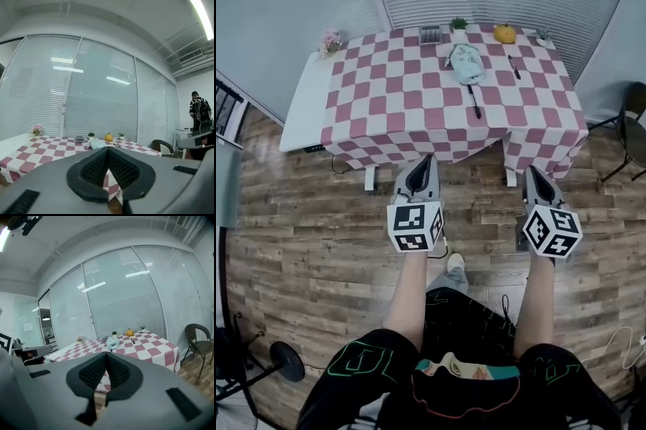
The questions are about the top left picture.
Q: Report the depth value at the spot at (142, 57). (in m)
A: Its depth is about 1.44 m.
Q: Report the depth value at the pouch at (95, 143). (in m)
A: Its depth is about 0.49 m.
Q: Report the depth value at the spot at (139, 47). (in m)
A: Its depth is about 1.49 m.
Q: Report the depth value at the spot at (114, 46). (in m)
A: Its depth is about 1.16 m.
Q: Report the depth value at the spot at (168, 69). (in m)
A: Its depth is about 2.02 m.
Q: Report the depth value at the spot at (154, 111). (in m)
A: Its depth is about 1.35 m.
